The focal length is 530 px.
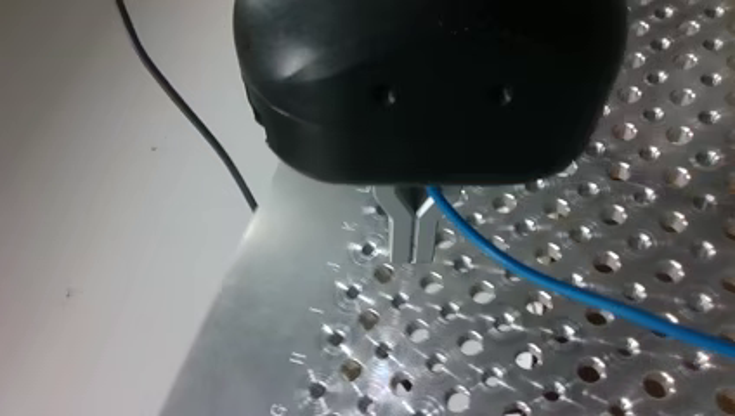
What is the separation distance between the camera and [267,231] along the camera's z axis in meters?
0.241

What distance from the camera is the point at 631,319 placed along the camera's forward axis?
17.6 cm

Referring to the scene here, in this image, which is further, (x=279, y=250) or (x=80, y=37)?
(x=80, y=37)

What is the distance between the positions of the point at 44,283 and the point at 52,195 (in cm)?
26.4

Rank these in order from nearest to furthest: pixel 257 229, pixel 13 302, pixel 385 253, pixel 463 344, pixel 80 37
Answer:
pixel 463 344, pixel 385 253, pixel 257 229, pixel 13 302, pixel 80 37

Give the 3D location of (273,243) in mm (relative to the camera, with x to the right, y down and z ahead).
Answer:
(-45, 9, 236)

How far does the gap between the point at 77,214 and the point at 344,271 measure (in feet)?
4.164

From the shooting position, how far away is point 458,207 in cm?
22.0

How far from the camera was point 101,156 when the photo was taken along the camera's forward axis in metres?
1.358

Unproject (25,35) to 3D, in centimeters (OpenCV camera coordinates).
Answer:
(-118.2, -64.2, 178.4)

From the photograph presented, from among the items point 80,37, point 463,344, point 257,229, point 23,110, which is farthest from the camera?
point 80,37

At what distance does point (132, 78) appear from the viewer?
1.492m

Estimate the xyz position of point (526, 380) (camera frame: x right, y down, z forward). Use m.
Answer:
(0.052, 0.053, 0.179)

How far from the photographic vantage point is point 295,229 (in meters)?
0.237

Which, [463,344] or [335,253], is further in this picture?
[335,253]

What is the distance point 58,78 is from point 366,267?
173.2 centimetres

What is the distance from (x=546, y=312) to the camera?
188 mm

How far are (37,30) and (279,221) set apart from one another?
1.996m

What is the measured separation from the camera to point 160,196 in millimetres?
1225

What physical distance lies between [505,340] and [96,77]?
166.9cm

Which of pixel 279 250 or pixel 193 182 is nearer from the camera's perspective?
pixel 279 250

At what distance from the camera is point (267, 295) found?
22.3 centimetres

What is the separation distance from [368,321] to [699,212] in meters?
0.128
